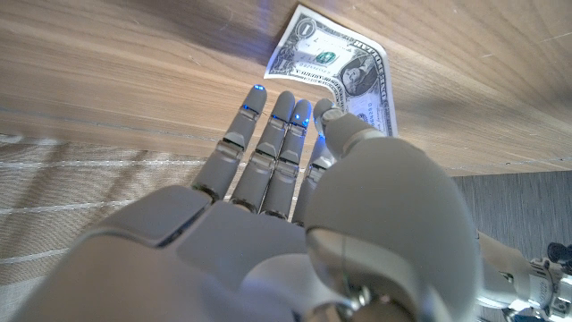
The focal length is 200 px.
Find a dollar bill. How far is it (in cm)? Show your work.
Pixel: (324, 56)
Edges: (281, 40), (391, 92)
Span in the image = √((391 - 281)² + (92 - 40)²) = 122 px
Real span ≈ 9.0 cm
Depth = focal length · real span / span in the image = 200 · 9.0 / 122 = 14.8 cm
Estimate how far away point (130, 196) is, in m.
0.60
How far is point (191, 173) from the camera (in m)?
0.66
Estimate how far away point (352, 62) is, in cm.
16.5
